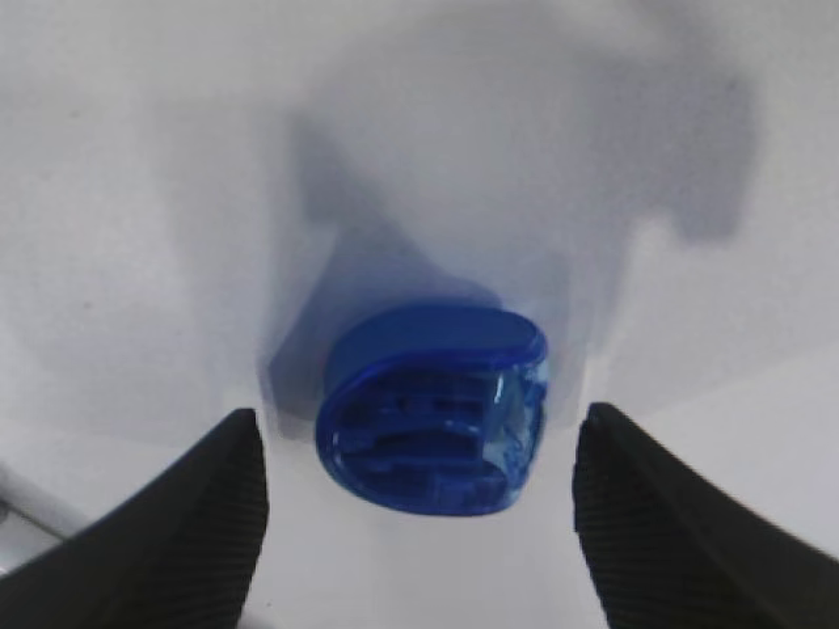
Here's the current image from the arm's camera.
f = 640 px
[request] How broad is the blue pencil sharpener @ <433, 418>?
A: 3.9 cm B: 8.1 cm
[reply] A: 3.9 cm
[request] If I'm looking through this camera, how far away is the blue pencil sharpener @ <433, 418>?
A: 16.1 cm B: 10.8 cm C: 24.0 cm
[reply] B: 10.8 cm
